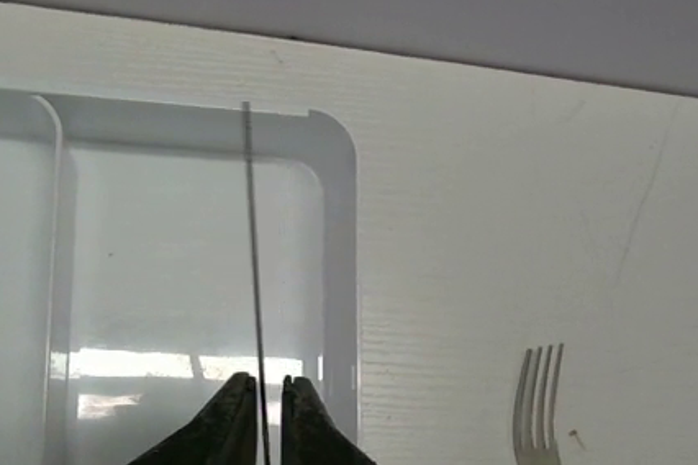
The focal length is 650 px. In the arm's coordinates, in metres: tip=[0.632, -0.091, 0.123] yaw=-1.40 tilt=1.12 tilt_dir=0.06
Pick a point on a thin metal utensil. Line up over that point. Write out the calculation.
Thin metal utensil: at (253, 246)
Where the gripper would land: (219, 416)
Gap right in the picture ≈ 0.012 m
Gap up in the picture ≈ 0.067 m
Picture right, in the arm's axes = (cos(yaw), sin(yaw)) = (cos(-1.40), sin(-1.40)) = (0.170, -0.985)
Picture up, in the arm's axes = (-sin(yaw), cos(yaw)) = (0.985, 0.170)
Move = gap right × picture right + gap up × picture up = 0.012 × (0.170, -0.985) + 0.067 × (0.985, 0.170) = (0.068, 0.000) m
Goal = tip + move = (0.632, -0.091) + (0.068, 0.000) = (0.700, -0.091) m
Length of the move = √(0.068² + 0.000²) = 0.068 m
Lined up to begin with (within 0.02 m)? 0.068 ≥ 0.02, so no
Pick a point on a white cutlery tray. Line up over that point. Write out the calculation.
White cutlery tray: at (338, 246)
Where the gripper would land: (219, 416)
Gap right in the picture ≈ 0.044 m
Gap up in the picture ≈ 0.066 m
Picture right, in the arm's axes = (cos(yaw), sin(yaw)) = (cos(-1.40), sin(-1.40)) = (0.170, -0.985)
Picture up, in the arm's axes = (-sin(yaw), cos(yaw)) = (0.985, 0.170)
Move = gap right × picture right + gap up × picture up = 0.044 × (0.170, -0.985) + 0.066 × (0.985, 0.170) = (0.072, -0.032) m
Goal = tip + move = (0.632, -0.091) + (0.072, -0.032) = (0.704, -0.123) m
Length of the move = √(0.072² + (-0.032)²) = 0.079 m
Lined up to begin with (within 0.02 m)? 0.079 ≥ 0.02, so no
